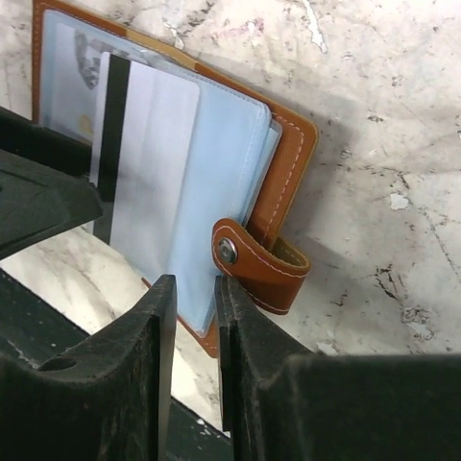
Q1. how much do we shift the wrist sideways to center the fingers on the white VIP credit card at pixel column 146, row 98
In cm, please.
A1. 2.0 to the left

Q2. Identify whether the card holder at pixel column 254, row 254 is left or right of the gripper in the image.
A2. right

